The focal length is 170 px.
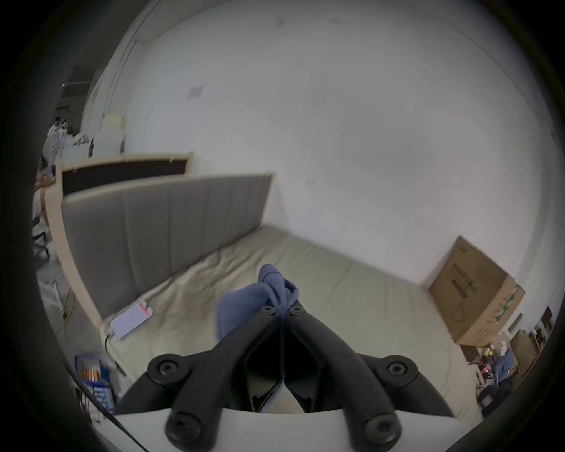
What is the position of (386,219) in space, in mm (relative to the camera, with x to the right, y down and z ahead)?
(692, -50, 982)

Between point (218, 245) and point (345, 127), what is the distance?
40.58 inches

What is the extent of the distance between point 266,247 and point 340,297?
1.592ft

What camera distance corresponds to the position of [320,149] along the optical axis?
1003 millimetres

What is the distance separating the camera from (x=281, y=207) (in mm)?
1207

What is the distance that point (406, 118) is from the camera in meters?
0.736

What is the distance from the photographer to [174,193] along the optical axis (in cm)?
43.1

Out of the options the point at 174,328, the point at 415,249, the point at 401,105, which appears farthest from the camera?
the point at 415,249

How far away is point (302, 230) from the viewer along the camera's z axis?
1.201 meters

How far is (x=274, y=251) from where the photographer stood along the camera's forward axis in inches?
36.73

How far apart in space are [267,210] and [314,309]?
81.9cm

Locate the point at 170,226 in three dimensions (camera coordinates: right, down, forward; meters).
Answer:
(-0.359, -0.001, 0.457)

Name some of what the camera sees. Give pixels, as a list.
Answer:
- cloth (274, 287)

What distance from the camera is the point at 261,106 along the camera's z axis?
1027mm

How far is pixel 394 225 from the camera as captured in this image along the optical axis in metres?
0.971

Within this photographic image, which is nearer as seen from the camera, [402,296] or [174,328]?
[174,328]

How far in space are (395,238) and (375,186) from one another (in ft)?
1.274

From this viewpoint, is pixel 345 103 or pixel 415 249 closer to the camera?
pixel 345 103
